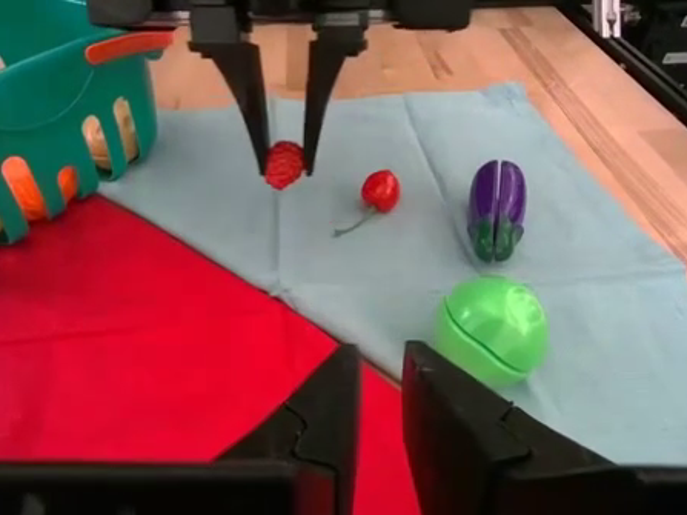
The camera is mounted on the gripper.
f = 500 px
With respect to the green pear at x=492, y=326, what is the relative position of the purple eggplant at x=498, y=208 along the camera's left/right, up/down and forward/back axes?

right: 0.028 meters, up: 0.060 meters, forward: 0.077 meters

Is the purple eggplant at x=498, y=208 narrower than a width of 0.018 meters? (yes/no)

no

